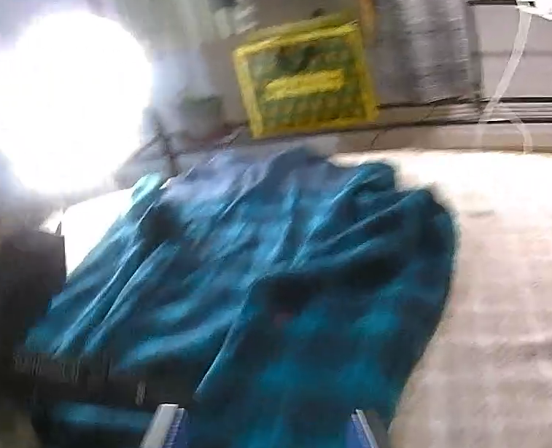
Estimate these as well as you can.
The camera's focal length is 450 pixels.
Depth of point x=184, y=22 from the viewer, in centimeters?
131.3 centimeters.
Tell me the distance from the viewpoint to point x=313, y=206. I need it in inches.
24.1 inches.
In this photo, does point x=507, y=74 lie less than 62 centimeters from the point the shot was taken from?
Nope.
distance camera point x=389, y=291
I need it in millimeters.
403 millimeters.
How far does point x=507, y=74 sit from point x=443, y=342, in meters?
1.501 meters.
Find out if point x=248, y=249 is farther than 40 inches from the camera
Nope.
